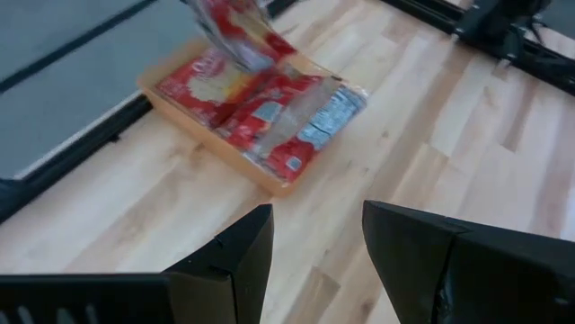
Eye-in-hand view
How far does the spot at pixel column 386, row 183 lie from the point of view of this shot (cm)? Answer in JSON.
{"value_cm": 43.5}

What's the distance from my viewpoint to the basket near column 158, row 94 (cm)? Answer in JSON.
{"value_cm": 40.3}

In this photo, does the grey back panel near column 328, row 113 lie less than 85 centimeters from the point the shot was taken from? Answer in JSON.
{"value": true}

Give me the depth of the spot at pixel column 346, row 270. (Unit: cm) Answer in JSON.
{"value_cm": 36.5}

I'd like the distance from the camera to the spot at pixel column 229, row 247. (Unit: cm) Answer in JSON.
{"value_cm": 7.0}

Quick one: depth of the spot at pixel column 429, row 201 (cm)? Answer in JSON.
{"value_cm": 42.7}

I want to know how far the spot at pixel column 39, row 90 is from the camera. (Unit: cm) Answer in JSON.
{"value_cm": 130.5}

